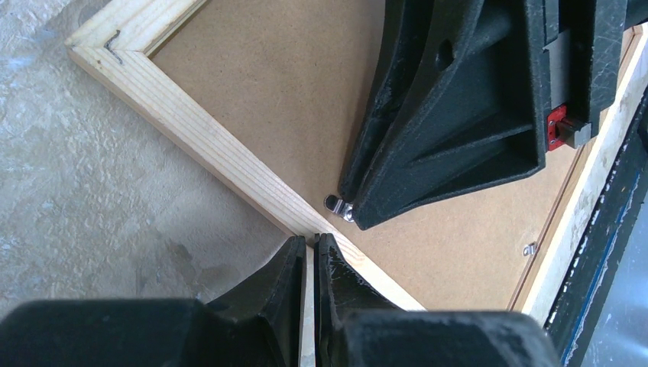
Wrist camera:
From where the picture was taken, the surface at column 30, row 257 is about 4.3 inches away.
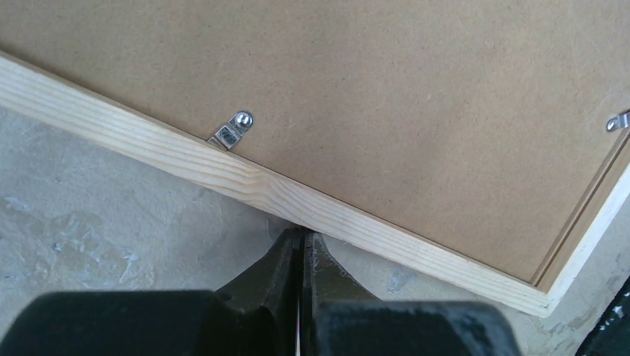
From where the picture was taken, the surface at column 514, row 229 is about 7.2 inches away.
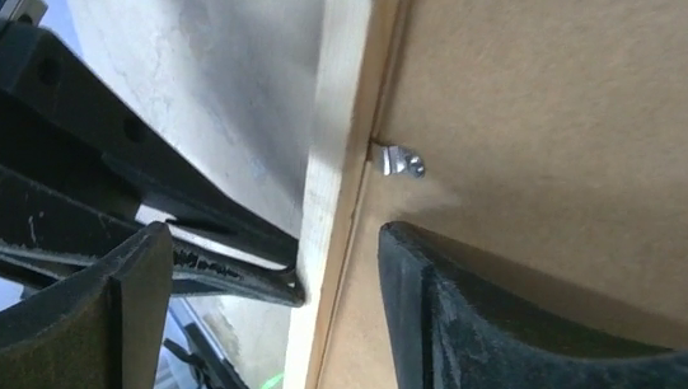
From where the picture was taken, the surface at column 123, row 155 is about 6.3 inches away.
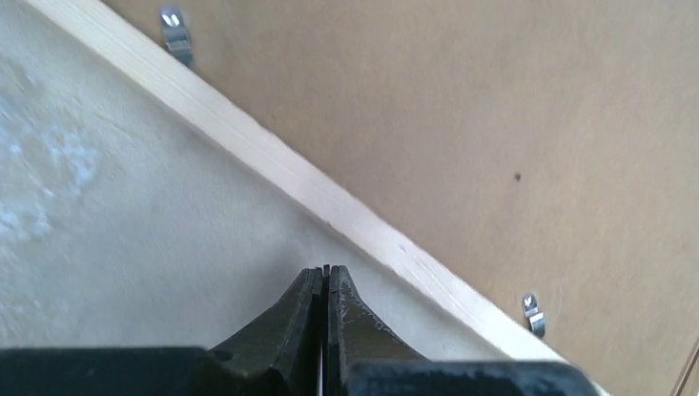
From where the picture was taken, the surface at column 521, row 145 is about 7.7 inches away.
